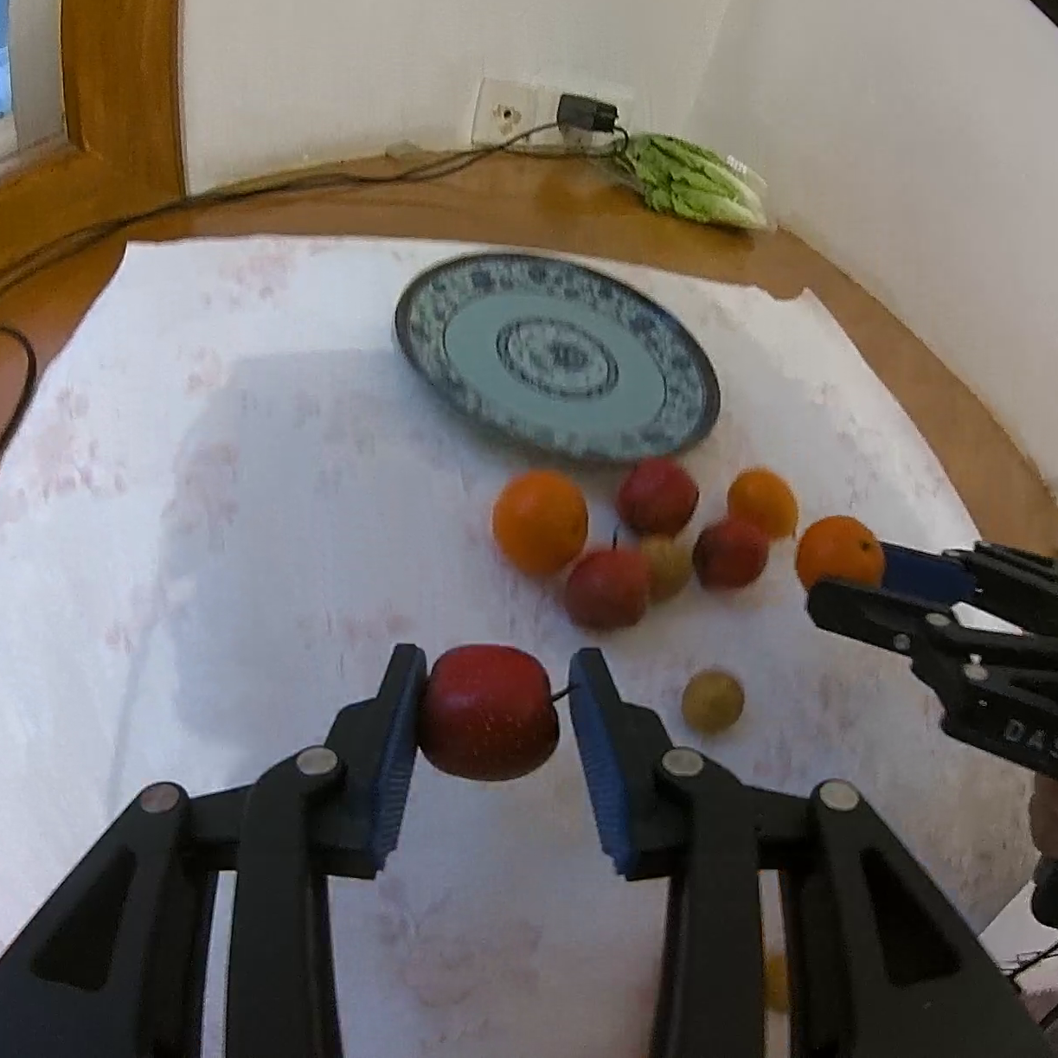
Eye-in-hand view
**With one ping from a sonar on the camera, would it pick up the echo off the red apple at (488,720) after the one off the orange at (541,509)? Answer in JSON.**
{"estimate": "no"}

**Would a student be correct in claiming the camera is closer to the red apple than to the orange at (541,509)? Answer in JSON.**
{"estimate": "yes"}

